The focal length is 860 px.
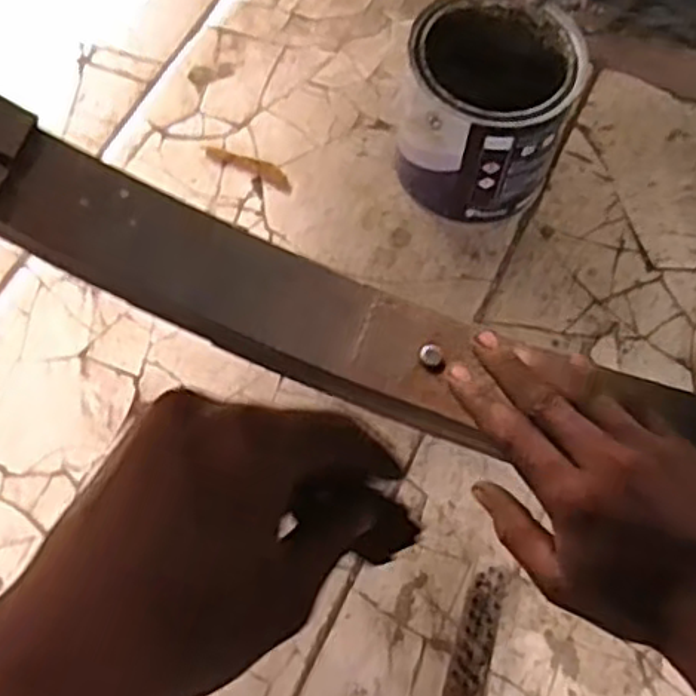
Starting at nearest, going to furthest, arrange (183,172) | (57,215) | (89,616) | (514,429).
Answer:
(89,616) < (514,429) < (57,215) < (183,172)

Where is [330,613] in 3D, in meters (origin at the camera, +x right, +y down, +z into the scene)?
(-0.014, 0.208, 0.672)

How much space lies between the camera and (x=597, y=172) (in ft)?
2.687

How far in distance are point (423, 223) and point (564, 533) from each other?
449 mm

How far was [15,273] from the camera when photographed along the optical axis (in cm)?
77.6

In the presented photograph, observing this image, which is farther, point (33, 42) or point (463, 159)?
point (33, 42)

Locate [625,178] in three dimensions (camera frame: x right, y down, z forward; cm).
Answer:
(26.7, -16.3, 81.5)

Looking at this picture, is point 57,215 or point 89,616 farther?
point 57,215

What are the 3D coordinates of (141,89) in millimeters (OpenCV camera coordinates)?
(-205, -257, 862)

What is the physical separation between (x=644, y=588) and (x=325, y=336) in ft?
0.709

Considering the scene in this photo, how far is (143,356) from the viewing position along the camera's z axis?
757 millimetres

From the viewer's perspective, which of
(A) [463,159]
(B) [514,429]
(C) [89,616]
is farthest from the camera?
(A) [463,159]

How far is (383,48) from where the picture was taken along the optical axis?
86.9cm

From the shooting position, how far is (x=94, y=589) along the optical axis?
24.4cm

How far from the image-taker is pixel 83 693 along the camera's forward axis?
237 millimetres

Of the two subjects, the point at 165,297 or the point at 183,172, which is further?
the point at 183,172

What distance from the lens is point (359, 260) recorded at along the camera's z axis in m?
0.787

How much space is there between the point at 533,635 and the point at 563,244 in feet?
1.154

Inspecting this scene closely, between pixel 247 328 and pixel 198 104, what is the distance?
44.1 cm

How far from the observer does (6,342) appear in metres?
0.755

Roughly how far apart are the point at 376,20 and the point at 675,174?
341 millimetres

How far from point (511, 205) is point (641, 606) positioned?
0.471m

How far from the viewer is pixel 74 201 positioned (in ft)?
1.567
